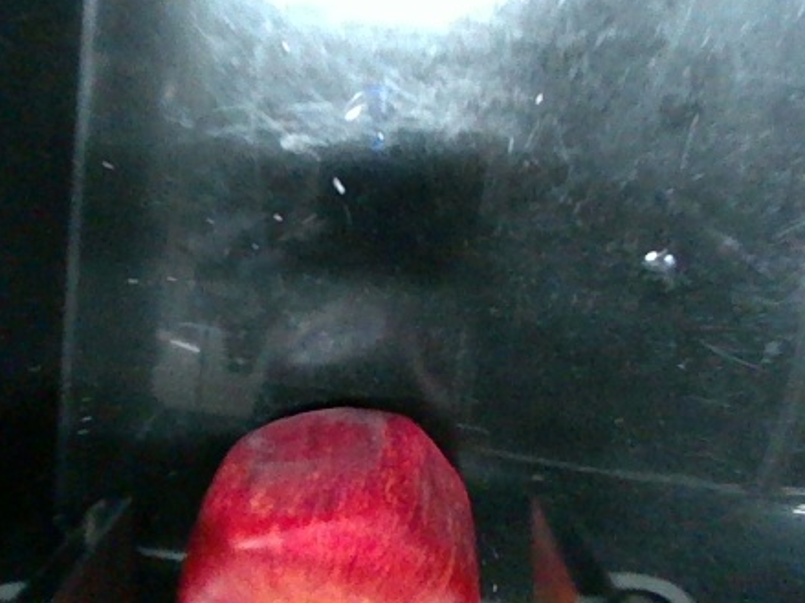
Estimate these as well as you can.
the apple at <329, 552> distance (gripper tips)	27 mm.
